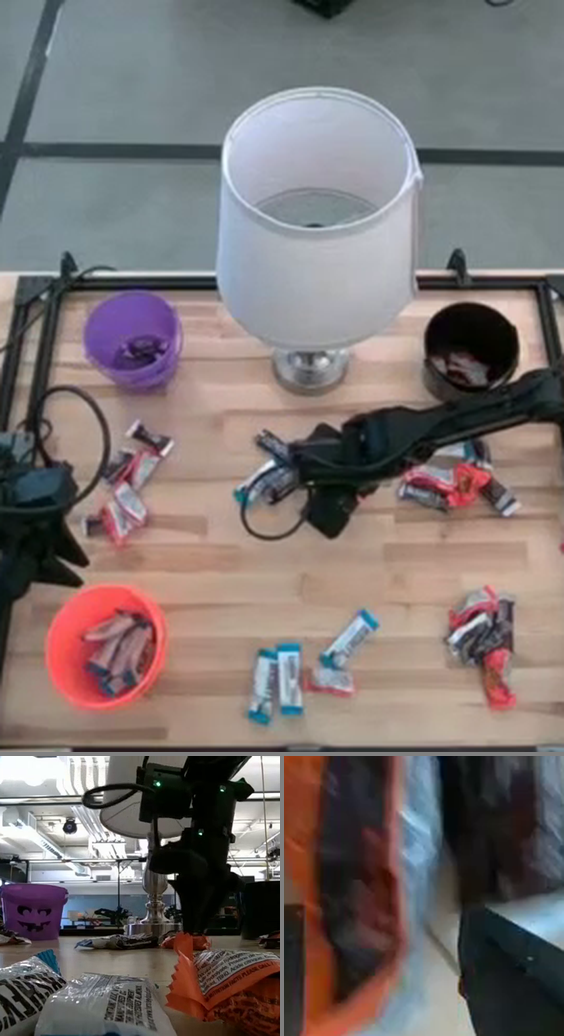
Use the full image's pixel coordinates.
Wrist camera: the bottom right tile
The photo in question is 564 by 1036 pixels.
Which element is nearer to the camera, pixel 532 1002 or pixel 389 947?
pixel 532 1002

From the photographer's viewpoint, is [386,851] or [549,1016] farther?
[386,851]

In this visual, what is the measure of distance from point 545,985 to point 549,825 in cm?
4.9

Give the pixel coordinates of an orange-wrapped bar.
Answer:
[351,896]

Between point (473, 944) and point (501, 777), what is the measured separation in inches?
1.36

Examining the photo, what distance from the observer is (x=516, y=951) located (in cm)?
8.8

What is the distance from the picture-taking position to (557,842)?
0.394 feet

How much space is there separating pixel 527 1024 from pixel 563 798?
0.185 ft

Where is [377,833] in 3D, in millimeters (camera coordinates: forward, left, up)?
(105, 9, 12)

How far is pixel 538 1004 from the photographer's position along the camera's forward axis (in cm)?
7.8

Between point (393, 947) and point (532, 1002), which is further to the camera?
point (393, 947)

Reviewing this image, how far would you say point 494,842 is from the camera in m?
0.12

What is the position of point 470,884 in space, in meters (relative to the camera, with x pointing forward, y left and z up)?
(0.119, -0.009, 0.003)

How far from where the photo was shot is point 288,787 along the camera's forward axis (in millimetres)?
107

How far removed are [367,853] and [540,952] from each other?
3.7 centimetres

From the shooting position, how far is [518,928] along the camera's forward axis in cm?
9.8

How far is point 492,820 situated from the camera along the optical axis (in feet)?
0.37

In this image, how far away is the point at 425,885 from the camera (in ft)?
0.38

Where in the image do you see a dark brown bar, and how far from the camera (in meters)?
(492, 777), 0.113 meters
